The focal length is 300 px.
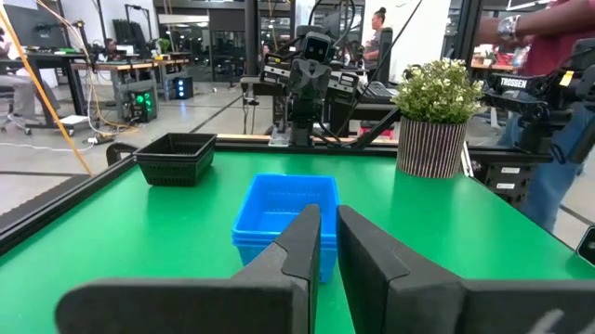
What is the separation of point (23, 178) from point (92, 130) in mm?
1463

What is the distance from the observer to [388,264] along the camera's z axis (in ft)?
0.207

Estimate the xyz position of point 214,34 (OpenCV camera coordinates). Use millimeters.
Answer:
(-1420, -2246, 4970)

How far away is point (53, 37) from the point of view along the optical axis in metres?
3.635

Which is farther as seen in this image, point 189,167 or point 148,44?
point 148,44

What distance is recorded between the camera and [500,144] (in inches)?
34.84

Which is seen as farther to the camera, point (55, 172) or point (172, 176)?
point (55, 172)

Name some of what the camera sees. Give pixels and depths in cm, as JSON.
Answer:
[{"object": "black basket", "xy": [177, 159], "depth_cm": 52.6}, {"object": "blue basket", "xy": [283, 209], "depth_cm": 44.3}]

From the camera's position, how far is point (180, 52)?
16.166ft

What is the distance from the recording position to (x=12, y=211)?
2.051m

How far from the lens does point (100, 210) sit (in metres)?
0.474

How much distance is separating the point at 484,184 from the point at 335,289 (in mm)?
652

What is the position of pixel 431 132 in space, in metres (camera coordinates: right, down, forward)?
(0.265, -0.076, 0.603)

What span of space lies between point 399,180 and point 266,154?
1.063ft

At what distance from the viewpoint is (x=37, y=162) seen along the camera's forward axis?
2.876 metres

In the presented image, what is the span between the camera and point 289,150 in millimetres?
763

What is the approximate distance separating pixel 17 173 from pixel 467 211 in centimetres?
350.7

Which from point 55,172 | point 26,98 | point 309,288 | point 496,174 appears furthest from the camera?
point 26,98
